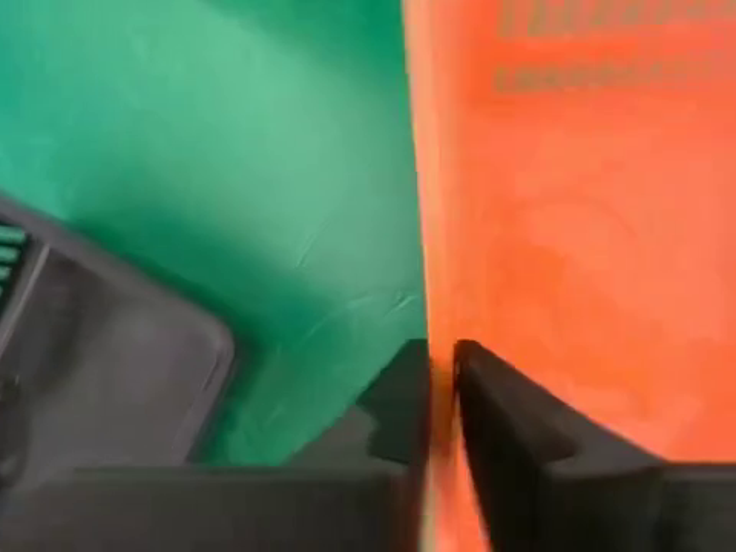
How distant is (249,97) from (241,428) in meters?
0.115

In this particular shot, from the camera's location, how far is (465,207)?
15.9cm

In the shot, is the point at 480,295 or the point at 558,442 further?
the point at 480,295

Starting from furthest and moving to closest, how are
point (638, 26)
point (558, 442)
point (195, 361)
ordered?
point (195, 361) > point (638, 26) > point (558, 442)

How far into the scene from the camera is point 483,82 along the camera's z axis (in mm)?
155

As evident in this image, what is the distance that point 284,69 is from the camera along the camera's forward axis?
0.173 metres

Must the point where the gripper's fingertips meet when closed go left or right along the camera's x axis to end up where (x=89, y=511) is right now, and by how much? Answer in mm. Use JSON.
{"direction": "left", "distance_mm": 37}

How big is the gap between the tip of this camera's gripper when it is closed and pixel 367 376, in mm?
63

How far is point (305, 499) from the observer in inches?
1.40

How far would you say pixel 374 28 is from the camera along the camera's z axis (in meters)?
0.167

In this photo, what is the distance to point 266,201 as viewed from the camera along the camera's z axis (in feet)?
0.568

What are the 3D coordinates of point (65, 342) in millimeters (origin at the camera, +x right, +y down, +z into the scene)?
(-110, 24, 186)

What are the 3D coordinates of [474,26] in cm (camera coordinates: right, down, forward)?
(3.3, -7.8, 15.4)

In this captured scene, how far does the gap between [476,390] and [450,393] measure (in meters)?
0.014

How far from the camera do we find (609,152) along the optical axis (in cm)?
14.9

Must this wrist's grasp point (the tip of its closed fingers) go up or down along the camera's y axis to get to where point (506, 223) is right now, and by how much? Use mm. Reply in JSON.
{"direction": "up", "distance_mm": 37}

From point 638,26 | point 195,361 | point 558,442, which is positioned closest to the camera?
point 558,442

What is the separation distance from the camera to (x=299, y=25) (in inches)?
6.75

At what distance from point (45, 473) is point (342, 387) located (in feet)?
0.385

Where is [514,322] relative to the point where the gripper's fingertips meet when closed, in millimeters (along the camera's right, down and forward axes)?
(31, -5, 49)

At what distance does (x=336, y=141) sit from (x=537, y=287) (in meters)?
0.082

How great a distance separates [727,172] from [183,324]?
0.183m

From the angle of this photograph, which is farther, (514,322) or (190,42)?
(190,42)

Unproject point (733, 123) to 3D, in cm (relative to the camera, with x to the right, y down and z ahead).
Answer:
(10.9, -4.6, 14.1)

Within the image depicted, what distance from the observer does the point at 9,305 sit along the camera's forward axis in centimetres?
18.5

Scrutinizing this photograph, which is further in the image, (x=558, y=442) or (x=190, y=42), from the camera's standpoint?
(x=190, y=42)

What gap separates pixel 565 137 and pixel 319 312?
9.8cm
